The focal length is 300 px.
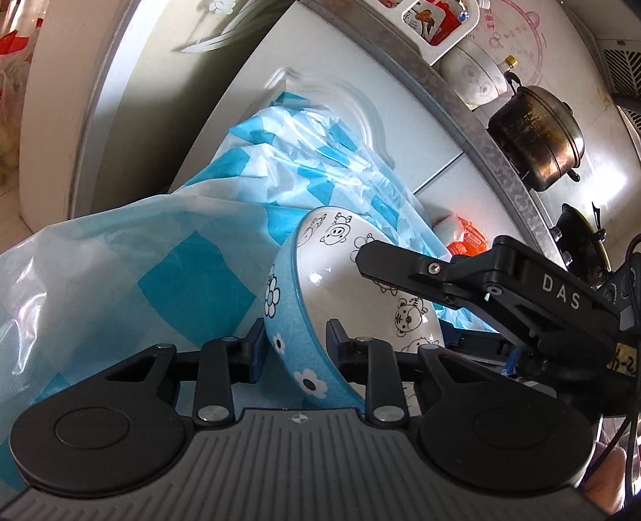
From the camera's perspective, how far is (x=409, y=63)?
0.351m

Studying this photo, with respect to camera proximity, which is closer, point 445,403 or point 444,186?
point 445,403

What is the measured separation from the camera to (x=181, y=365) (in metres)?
0.085

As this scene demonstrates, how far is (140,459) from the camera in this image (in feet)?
0.132

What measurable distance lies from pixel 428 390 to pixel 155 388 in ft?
0.250

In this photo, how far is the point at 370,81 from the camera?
1.314ft

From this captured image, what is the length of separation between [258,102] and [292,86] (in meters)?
0.064

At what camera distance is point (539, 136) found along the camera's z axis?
1.609 ft

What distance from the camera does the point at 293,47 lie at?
0.385 metres

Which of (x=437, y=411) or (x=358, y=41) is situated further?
(x=358, y=41)

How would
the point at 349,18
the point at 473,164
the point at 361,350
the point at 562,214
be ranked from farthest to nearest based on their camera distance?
the point at 562,214 → the point at 473,164 → the point at 349,18 → the point at 361,350

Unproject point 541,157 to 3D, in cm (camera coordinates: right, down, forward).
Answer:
(50.0, -23.1, 50.8)

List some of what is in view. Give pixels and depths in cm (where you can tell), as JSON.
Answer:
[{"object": "white bowl", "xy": [473, 74]}, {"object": "dark metal pot", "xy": [537, 135], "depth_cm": 49.2}, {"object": "divided tray", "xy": [433, 22], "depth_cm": 30.4}, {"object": "blue-and-white checked tablecloth", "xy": [118, 272]}]

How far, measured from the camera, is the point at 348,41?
36.6 cm

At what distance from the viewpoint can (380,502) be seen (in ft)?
0.122

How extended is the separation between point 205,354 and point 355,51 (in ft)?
1.507

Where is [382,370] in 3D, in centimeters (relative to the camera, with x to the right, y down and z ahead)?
(1.8, 3.2, 8.2)

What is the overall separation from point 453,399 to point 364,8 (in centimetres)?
46.7
